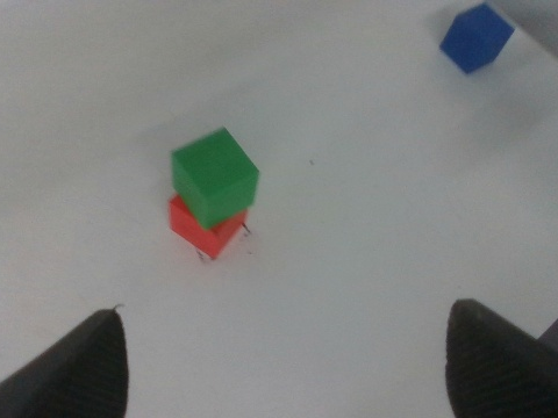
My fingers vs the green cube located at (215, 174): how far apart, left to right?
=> 44 mm left
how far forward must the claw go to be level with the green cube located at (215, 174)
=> 289 mm
